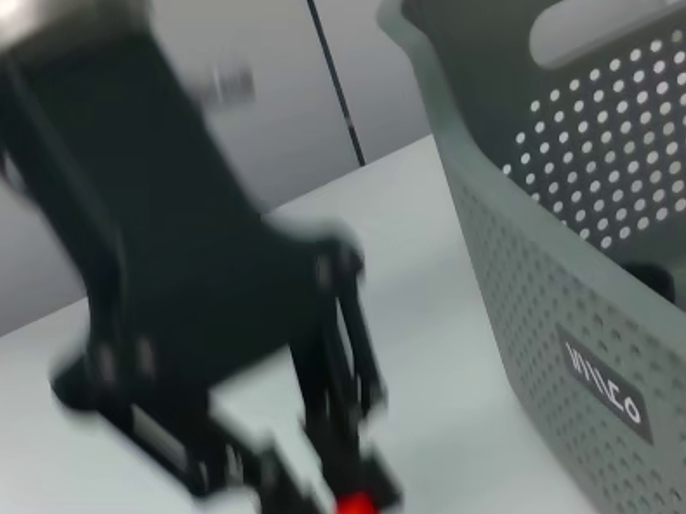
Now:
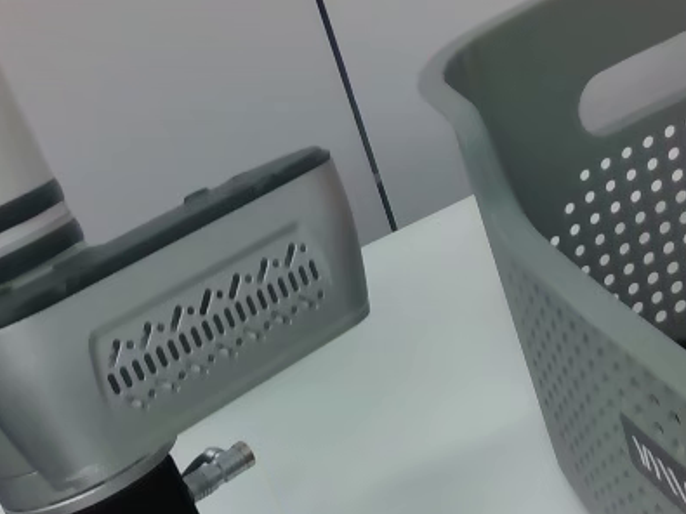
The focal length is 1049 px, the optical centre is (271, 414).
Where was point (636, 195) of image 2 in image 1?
[583, 125]
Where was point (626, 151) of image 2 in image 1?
[573, 84]
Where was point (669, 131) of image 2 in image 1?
[614, 64]
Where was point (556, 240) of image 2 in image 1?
[507, 168]
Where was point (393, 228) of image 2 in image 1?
[361, 164]
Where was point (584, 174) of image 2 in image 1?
[534, 105]
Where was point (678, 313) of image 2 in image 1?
[622, 239]
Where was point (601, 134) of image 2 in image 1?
[550, 67]
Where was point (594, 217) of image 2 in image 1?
[544, 147]
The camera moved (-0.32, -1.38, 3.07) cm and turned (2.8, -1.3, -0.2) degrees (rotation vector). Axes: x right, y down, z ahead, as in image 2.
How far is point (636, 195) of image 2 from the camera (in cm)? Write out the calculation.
Same point in image 1: (583, 125)
Lens distortion: small
Corrected for the turn = (583, 125) rotated by (-2.8, 1.3, 0.2) degrees = (606, 179)
Disparity in x = 606 - 636 = -30 px
Pixels from centre = 606 - 271 = 335 px
Depth = (focal length * move right - pixels from centre * move ahead) / disparity = (1049 * (-0.32) - 335 * 3.07) / (-30) = (-335.68 - 1028.45) / (-30) = -1364.13 / (-30) = 45.5 cm
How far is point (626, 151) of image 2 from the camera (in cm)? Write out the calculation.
Same point in image 1: (573, 84)
Lens distortion: small
Corrected for the turn = (573, 84) rotated by (-2.8, 1.3, 0.2) degrees = (596, 139)
Disparity in x = 596 - 626 = -30 px
Pixels from centre = 596 - 271 = 325 px
Depth = (focal length * move right - pixels from centre * move ahead) / disparity = (1049 * (-0.32) - 325 * 3.07) / (-30) = (-335.68 - 997.75) / (-30) = -1333.43 / (-30) = 44.4 cm
